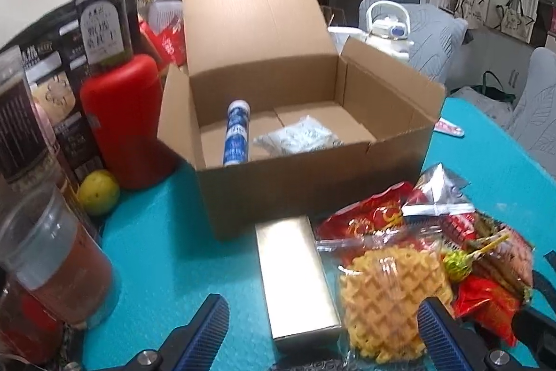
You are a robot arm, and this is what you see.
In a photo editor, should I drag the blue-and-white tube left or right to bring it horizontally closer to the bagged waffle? right
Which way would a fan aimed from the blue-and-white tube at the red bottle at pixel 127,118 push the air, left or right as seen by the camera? left
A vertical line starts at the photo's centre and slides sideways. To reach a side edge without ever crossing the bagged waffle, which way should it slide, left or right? left
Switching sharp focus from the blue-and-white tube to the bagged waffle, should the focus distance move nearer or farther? nearer
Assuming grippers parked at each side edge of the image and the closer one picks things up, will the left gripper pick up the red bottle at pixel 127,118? yes
